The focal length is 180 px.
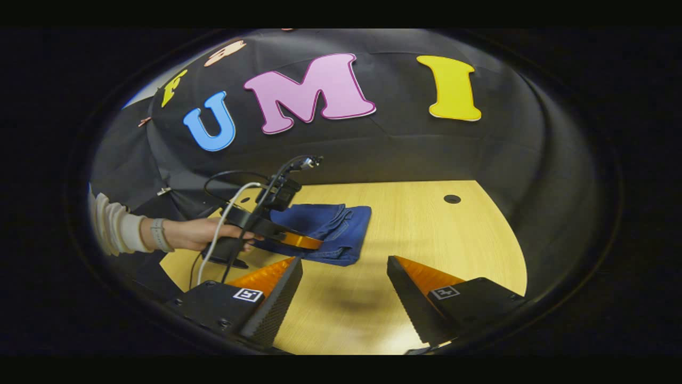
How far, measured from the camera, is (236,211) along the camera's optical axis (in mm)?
239

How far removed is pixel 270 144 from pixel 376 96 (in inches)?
16.49

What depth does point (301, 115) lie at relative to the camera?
471 millimetres

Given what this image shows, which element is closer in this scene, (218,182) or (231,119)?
(231,119)

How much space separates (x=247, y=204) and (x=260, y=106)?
0.510 metres

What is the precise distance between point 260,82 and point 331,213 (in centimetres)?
54.4

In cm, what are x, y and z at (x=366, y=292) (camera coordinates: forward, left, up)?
(26.7, -4.5, -20.0)

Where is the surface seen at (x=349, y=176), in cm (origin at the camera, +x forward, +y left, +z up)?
(63.2, -2.9, 8.2)

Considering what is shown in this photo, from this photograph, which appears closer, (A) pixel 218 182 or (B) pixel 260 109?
(B) pixel 260 109

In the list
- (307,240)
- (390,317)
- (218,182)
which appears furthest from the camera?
(218,182)

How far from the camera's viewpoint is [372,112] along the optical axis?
421mm

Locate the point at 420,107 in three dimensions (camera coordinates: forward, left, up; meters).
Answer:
(0.378, -0.216, 0.279)

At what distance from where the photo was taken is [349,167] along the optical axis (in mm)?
599

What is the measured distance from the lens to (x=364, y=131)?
477mm

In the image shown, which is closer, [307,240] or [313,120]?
[307,240]

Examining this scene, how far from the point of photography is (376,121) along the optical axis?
442mm

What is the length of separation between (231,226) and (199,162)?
769 mm

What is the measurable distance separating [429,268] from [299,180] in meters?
0.659

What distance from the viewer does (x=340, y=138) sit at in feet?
1.682

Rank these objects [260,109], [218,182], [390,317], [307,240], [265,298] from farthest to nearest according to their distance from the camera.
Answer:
[218,182] → [260,109] → [307,240] → [390,317] → [265,298]

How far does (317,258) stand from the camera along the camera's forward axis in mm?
348

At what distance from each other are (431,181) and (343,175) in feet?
1.066

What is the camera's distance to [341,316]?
0.748ft
